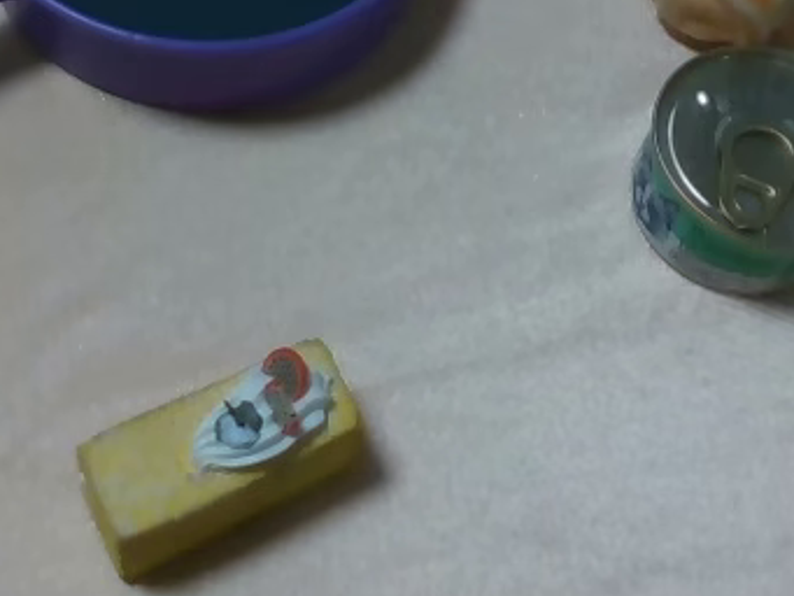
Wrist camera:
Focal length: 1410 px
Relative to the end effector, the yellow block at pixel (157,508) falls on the left.
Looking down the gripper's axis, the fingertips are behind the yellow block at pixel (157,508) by 6.3 inches.
